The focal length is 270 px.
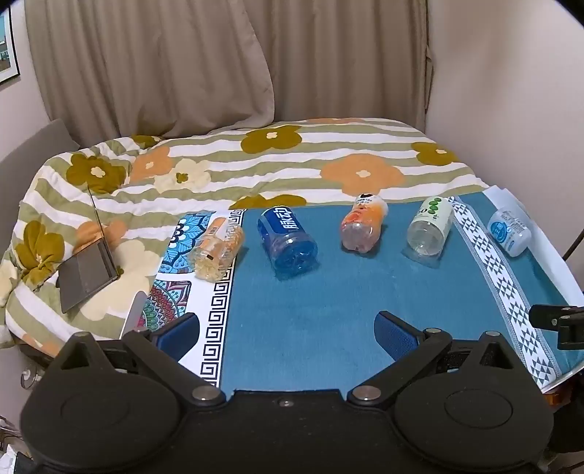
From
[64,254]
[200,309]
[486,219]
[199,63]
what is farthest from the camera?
[199,63]

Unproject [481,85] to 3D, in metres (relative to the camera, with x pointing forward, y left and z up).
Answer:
(0.739, -0.809, 0.694)

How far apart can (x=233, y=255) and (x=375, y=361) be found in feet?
0.786

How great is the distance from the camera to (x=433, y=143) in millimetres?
1015

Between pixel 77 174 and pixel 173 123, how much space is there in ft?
2.240

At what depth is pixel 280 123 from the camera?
1.233 metres

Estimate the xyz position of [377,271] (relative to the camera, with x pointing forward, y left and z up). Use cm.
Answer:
(37.8, -13.2, -2.6)

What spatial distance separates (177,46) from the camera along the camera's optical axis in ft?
3.178

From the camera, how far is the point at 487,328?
11.31 inches

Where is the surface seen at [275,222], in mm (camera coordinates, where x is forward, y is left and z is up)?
(378, 15, 42)

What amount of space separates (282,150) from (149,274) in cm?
68.7

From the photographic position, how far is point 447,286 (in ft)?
1.129

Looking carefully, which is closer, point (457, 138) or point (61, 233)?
point (61, 233)

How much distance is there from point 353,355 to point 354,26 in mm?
1478

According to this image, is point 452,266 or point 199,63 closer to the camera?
point 452,266

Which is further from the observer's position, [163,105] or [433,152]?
[163,105]

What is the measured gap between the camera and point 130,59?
3.194 ft

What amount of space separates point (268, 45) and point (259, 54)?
0.412ft

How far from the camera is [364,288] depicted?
35.9cm

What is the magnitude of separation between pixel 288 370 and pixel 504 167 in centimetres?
109.7

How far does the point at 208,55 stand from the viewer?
102.1 centimetres

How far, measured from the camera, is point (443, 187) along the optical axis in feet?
2.509

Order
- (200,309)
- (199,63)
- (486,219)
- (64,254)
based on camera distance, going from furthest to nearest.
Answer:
(199,63)
(64,254)
(486,219)
(200,309)
